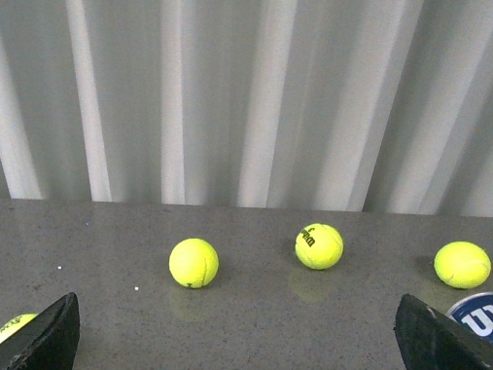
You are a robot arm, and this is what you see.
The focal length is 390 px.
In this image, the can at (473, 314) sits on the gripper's right.
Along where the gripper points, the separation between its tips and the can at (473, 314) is 162 mm.
